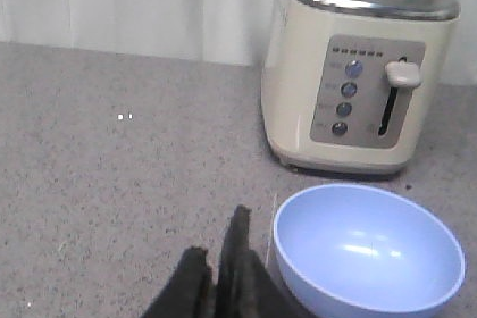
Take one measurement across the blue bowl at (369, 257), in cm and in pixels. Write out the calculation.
True size ≈ 13.2 cm
Edge pixels: (275, 259), (465, 259)
Size in the image = 465 - 275 = 190 px
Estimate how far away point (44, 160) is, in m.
0.546
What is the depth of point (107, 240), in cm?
45.8
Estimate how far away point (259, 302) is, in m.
0.095
